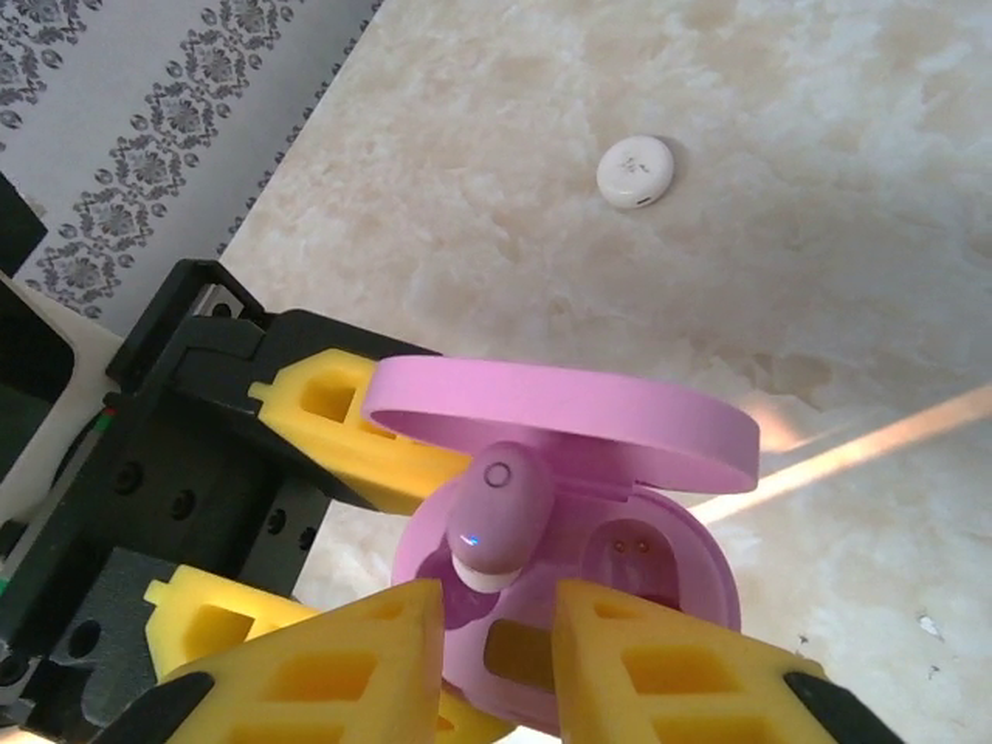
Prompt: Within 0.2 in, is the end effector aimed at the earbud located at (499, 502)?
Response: no

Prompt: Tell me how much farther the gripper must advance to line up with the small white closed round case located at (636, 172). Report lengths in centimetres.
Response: 33.6 cm

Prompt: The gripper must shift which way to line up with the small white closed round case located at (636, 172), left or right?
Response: right

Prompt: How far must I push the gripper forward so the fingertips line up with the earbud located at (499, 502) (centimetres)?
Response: 0.6 cm

